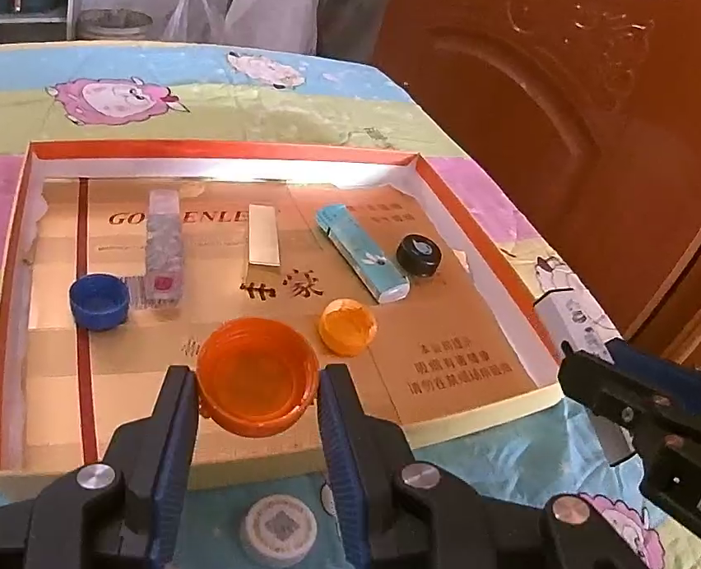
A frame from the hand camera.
Measured point to point, the surface at 431,451 and the surface at 633,113 are 0.56 meters apart.
Comparing the surface at 112,536 with the surface at 318,542, the object at greater depth is the surface at 318,542.
In camera coordinates, the surface at 373,380 has a depth of 0.26 meters.
